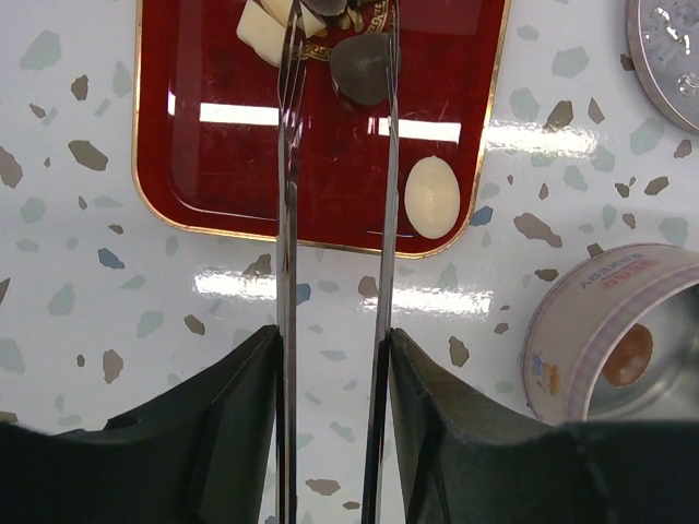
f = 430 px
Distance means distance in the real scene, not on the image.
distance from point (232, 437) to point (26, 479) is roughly 2.0 inches
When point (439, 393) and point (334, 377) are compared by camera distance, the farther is point (334, 377).
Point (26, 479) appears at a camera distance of 1.5 inches.
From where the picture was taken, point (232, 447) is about 3.4 inches away.
